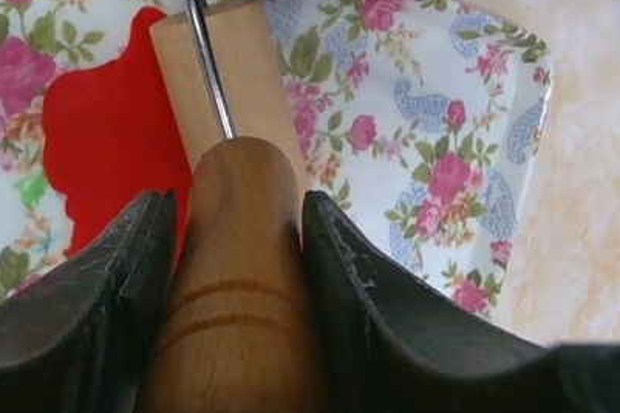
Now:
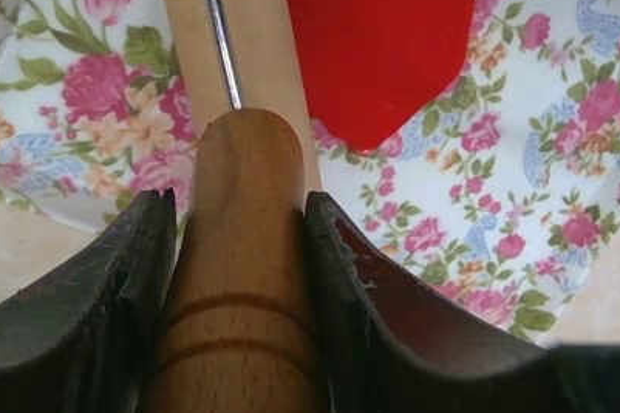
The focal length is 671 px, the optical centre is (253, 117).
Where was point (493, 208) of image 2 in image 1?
hidden
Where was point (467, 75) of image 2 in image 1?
hidden
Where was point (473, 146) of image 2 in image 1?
hidden
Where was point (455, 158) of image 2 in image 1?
hidden
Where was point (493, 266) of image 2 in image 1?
hidden
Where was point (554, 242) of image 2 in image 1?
hidden
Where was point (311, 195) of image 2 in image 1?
on the gripper
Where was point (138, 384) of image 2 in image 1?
on the gripper
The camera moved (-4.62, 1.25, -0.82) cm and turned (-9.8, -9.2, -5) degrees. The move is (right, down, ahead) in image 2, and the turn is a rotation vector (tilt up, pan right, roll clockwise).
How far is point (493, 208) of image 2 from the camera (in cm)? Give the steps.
In image 1: hidden, so can't triangulate
Depth ≈ 31.5 cm
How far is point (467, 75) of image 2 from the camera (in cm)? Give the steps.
In image 1: hidden, so can't triangulate
Depth ≈ 28.6 cm
